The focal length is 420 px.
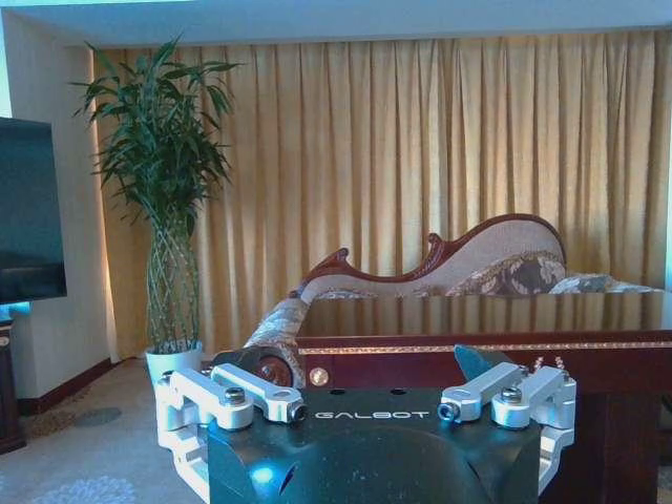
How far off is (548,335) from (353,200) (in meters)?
2.229

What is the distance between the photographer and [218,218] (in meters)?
3.094

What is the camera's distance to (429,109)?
117.98 inches

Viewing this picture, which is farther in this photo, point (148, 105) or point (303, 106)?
point (303, 106)

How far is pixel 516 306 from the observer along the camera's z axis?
48.08 inches

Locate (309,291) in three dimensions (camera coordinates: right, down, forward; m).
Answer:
(-0.173, 0.208, 2.507)

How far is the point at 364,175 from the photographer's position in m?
3.058

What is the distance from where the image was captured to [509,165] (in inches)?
120.75

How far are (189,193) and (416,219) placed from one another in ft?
5.212

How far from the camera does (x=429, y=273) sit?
2.572 metres

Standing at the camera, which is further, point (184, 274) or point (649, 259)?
point (649, 259)

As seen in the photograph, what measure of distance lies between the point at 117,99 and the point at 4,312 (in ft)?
4.813

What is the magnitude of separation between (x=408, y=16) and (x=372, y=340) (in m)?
2.265

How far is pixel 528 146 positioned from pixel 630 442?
2.225 meters

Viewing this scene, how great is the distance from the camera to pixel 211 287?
3.125 meters

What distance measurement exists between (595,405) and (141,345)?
298.0 cm

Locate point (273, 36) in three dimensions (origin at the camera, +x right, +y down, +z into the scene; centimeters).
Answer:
(-43.0, -147.8, 275.1)

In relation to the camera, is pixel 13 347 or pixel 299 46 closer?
pixel 13 347

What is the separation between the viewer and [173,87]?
242.3 cm

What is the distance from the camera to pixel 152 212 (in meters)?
2.354

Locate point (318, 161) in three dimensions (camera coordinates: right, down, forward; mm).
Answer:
(-141, -707, 3053)
